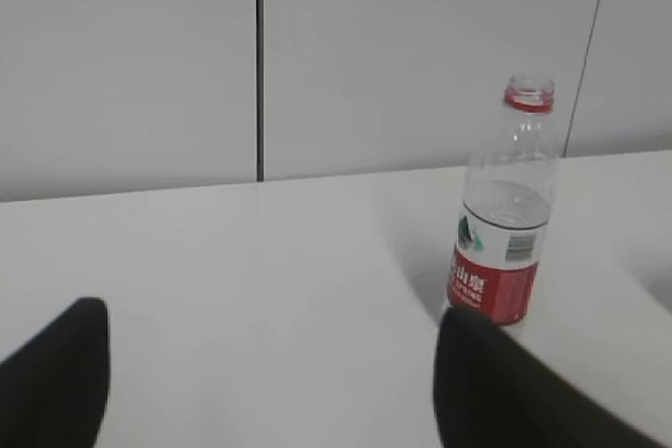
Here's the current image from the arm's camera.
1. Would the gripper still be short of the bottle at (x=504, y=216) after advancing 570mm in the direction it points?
no
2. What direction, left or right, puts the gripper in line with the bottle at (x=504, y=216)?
right
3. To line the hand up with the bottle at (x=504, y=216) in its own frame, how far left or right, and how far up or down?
right: 149mm, down: 103mm
